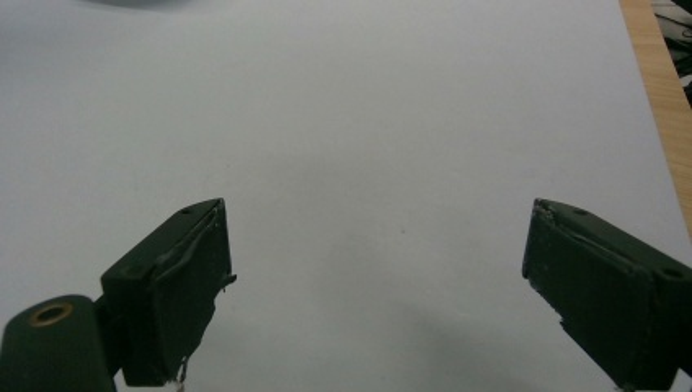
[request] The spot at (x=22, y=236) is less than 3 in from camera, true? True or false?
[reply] False
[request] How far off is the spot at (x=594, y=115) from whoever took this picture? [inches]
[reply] 7.7 in
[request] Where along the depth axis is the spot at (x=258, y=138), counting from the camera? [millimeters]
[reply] 189 mm
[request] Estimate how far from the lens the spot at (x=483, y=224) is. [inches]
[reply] 6.1 in
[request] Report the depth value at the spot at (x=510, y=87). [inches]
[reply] 8.3 in
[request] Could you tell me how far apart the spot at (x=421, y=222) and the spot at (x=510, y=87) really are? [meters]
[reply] 0.113 m
